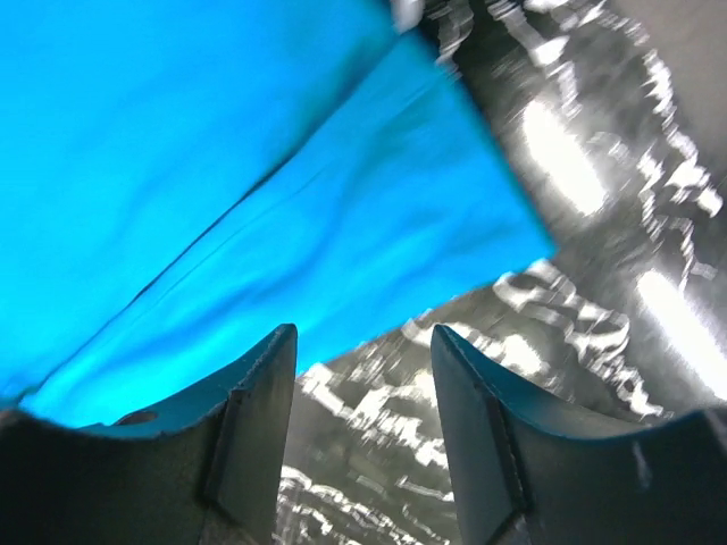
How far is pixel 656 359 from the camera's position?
22.2cm

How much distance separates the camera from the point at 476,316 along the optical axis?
22.7 centimetres

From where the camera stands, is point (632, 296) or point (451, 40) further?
point (632, 296)

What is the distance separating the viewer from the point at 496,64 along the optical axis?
6.04 inches

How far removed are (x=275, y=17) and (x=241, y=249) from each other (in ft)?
0.351

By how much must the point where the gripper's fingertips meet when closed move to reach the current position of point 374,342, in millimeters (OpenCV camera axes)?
(5, 18, 104)

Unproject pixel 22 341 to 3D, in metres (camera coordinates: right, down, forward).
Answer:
(-0.245, 0.045, 0.311)

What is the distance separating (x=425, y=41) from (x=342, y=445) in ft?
0.905

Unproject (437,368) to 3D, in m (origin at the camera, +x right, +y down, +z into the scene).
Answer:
(0.022, 0.029, 0.141)

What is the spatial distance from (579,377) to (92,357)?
0.311 metres

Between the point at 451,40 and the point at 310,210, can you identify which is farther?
the point at 310,210

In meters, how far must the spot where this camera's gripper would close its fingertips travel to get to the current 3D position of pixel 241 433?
0.068

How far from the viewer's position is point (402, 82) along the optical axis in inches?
6.35

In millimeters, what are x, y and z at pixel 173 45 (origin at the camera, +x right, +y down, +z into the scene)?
(-74, -88, 167)

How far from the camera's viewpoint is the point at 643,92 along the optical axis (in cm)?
15.0

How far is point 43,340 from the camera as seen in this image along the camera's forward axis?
1.000 ft

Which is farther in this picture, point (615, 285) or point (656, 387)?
point (656, 387)

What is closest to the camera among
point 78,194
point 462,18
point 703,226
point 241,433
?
point 241,433

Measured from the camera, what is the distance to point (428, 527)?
1.278ft

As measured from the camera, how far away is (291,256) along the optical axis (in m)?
0.221

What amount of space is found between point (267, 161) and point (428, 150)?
0.069m

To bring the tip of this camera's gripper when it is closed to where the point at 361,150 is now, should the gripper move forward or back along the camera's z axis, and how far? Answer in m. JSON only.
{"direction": "forward", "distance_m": 0.031}

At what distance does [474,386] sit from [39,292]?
291mm

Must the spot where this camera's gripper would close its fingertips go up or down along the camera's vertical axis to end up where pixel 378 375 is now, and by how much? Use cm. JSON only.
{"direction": "down", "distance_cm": 4.0}

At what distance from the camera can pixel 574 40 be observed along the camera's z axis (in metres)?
0.145

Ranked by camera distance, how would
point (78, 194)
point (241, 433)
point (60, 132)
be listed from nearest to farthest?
point (241, 433) → point (60, 132) → point (78, 194)

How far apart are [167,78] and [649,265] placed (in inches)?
8.46
